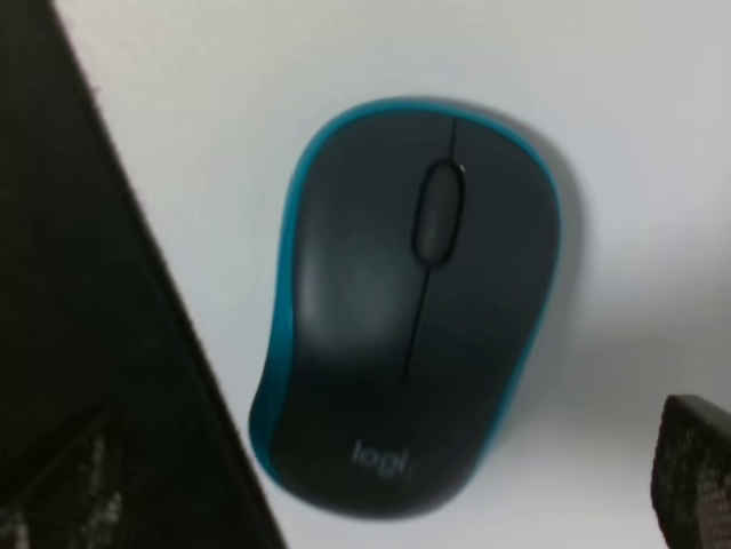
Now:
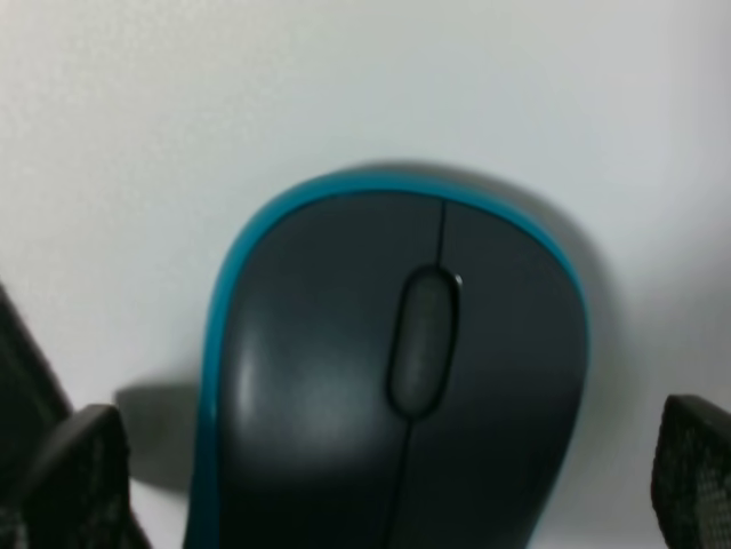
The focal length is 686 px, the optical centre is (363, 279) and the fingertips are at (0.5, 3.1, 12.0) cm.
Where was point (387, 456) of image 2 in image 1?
[411, 296]
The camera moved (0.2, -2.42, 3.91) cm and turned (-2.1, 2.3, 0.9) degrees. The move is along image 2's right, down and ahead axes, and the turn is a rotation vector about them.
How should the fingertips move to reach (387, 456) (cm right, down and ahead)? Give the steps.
Same point in image 1: (411, 296)
Lens distortion: small
Without the rotation = (411, 296) rotated by (2.1, -2.3, -0.9) degrees = (383, 270)
Shift in y = 270 - 456 = -186 px
Pixels from centre = 270 - 279 = -9 px
Depth = (focal length · move down - pixels from centre · move ahead) / shift = (686 · (-2.42) - (-9) · 3.91) / (-186) = (-1660.12 - (-35.19)) / (-186) = -1624.93 / (-186) = 8.7 cm
Right of the camera = (x - centre x) · depth / focal length = (387 - 363) · 8.7 / 686 = 0.3 cm
Down from the camera = (y - centre y) · depth / focal length = (456 - 279) · 8.7 / 686 = 2.2 cm
Offset = (right, down, depth) - fingertips = (0.3, 2.2, 8.7) - (0.5, 3.1, 12.0) = (-0.2, -0.9, -3.3) cm
Would the fingertips close on that exact spot? no
